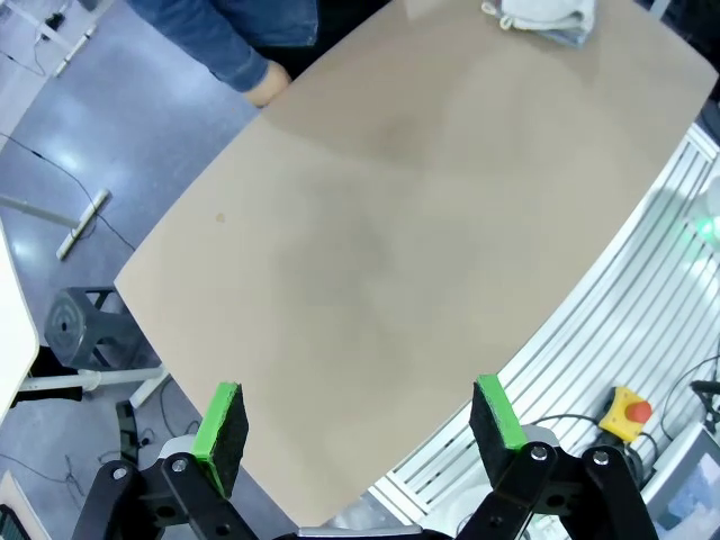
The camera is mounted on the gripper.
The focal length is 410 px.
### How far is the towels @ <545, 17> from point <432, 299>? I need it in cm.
I get 55.7 cm.

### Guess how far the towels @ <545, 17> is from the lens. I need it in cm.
I'd say 58.3 cm.

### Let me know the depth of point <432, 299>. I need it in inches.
Maybe 23.4 in.

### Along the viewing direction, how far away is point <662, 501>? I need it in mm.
Somewhere near 523 mm.

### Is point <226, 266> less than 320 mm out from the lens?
No

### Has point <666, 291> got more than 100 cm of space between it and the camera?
No

